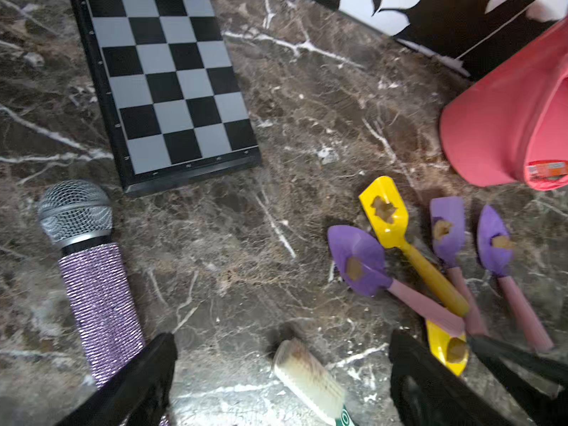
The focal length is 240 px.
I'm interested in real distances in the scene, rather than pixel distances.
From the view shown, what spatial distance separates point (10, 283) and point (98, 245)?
86mm

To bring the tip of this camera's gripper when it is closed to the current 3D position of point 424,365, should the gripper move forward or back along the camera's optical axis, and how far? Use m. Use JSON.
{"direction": "back", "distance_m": 0.020}

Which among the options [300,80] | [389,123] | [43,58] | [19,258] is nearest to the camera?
[19,258]

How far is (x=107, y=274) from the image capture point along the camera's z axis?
0.195 metres

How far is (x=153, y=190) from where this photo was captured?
9.37 inches

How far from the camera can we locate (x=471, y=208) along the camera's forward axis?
0.424 meters

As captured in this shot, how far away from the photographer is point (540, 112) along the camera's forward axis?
27.6 centimetres

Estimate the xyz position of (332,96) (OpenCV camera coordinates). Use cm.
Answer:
(7.2, -16.5, 35.8)

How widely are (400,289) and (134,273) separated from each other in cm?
31.4

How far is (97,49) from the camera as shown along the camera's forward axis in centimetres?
22.8

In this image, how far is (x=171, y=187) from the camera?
25.0 cm

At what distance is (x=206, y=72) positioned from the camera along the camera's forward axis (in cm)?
26.4

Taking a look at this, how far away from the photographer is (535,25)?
42.3 centimetres

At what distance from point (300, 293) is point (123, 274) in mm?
184

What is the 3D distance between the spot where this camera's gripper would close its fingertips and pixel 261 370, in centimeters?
19.8

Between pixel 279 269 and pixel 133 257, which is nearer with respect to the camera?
pixel 133 257

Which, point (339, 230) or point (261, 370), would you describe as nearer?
point (261, 370)

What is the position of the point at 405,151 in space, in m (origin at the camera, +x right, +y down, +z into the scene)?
(0.198, -0.095, 0.392)

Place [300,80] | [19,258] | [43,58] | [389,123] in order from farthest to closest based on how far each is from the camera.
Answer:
[389,123]
[300,80]
[43,58]
[19,258]

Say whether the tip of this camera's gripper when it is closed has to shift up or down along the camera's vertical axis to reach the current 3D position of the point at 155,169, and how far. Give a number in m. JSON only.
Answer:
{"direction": "up", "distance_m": 0.088}

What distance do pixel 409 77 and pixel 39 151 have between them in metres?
0.531

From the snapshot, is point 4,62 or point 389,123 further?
point 389,123

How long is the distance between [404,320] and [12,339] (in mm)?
415

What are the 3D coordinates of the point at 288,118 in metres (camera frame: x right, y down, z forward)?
(0.005, -0.122, 0.325)

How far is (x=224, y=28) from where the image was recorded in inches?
12.37

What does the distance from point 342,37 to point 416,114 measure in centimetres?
17.5

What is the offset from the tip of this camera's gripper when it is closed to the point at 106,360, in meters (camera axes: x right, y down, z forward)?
(-0.137, 0.060, 0.090)
